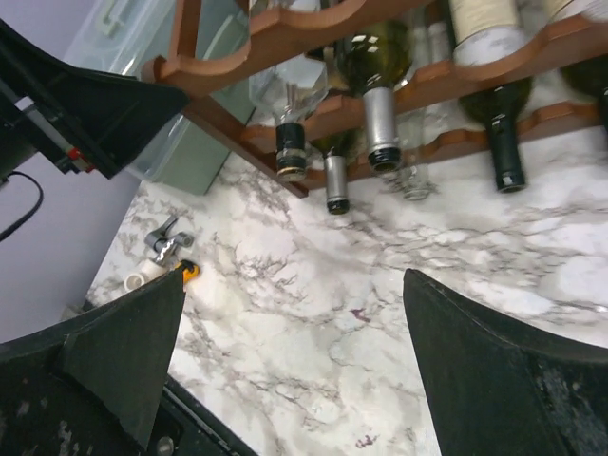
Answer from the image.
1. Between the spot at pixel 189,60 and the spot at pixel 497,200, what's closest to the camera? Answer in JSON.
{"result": "spot at pixel 189,60"}
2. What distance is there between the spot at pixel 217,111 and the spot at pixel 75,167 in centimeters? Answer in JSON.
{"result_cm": 15.0}
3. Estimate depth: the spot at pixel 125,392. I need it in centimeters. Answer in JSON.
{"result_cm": 10.2}
